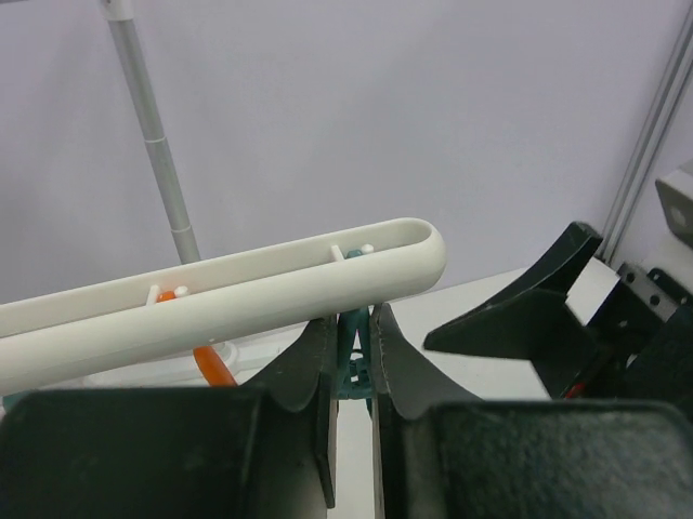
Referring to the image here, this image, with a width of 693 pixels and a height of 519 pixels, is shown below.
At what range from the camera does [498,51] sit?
0.580 m

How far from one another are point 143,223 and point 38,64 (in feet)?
0.623

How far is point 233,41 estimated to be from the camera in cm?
45.4

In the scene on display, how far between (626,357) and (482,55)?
0.482 metres

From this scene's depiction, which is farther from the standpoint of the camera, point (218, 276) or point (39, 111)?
point (39, 111)

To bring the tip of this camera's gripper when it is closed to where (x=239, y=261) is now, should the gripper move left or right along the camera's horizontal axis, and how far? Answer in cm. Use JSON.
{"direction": "left", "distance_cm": 3.2}

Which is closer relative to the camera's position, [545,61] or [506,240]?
[545,61]

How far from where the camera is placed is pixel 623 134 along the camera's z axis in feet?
2.502

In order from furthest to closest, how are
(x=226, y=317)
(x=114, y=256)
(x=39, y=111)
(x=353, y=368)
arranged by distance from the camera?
(x=114, y=256) > (x=39, y=111) > (x=353, y=368) > (x=226, y=317)

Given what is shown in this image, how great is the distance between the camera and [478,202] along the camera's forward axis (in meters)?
0.718

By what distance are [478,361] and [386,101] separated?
40.3 centimetres

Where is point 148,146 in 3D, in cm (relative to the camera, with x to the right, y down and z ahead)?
(-20.1, -11.3, 41.6)

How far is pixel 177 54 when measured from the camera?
440mm

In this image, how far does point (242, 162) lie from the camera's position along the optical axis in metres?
0.529

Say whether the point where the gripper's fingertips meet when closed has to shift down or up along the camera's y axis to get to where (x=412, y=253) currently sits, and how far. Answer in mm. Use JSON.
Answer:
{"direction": "up", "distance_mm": 21}

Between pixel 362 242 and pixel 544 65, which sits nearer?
pixel 362 242

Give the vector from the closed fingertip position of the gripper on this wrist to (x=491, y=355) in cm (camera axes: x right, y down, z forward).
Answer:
(9.1, 4.4, 12.9)

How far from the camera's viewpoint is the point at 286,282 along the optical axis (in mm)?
106

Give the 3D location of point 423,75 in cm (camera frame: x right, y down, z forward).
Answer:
(9.5, -24.6, 55.8)

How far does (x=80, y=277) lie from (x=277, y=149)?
0.296 metres

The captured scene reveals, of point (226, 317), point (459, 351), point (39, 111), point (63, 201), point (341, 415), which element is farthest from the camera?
point (341, 415)

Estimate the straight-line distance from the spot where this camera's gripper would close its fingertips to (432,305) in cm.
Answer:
62.5

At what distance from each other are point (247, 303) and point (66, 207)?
1.585 feet

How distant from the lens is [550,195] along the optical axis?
2.551 feet

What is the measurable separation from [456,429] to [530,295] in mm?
238

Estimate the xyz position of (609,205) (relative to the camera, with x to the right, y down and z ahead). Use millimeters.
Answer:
(528, -112, 862)

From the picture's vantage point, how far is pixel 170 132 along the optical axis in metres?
0.478
